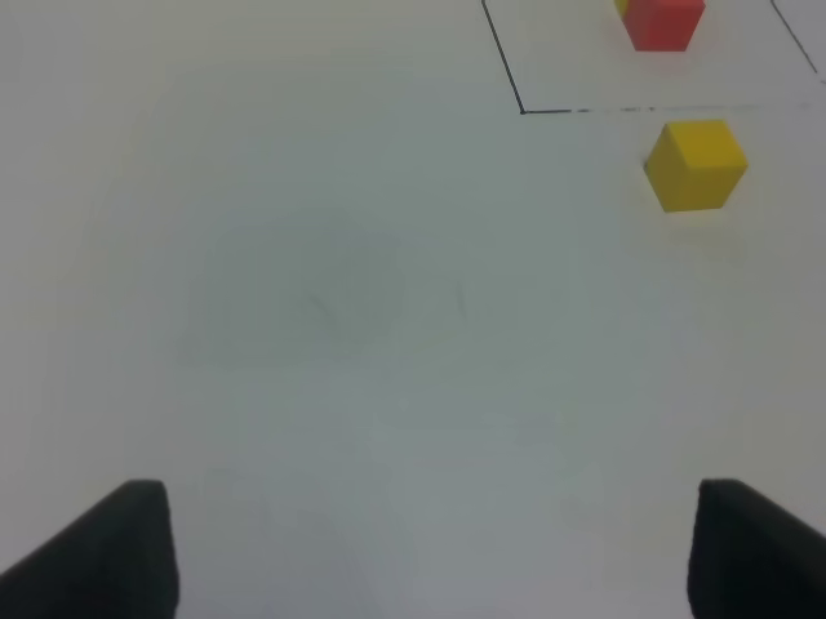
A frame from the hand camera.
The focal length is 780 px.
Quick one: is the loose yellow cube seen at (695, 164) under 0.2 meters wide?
Yes
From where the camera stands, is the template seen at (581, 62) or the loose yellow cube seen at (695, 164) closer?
The loose yellow cube is closer to the camera.
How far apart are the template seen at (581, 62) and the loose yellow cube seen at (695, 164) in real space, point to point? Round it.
approx 15 centimeters
